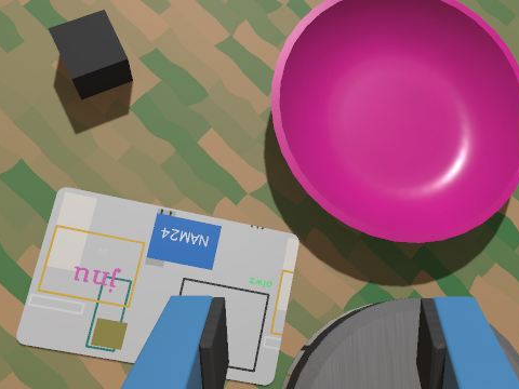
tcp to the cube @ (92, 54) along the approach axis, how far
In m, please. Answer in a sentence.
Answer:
Projected onto the approach axis, the distance from the fingertips to the cube @ (92, 54) comes to 0.114m.
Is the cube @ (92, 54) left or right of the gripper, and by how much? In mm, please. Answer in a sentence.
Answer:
The left/right displacement of the cube @ (92, 54) relative to the tool tip is 78mm left.
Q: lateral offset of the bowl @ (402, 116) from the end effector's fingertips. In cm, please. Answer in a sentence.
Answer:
Lining my fingers up with the bowl @ (402, 116) takes a sideways move of 3.1cm right.
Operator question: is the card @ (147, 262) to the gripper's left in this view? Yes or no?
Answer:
Yes
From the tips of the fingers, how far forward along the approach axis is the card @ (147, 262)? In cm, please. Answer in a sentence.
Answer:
Along where the gripper points, the separation between its tips and the card @ (147, 262) is 9.4cm.
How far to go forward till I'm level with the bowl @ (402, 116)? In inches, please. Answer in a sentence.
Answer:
Measured along the approach axis, the fingertips are short of the bowl @ (402, 116) by 5.5in.
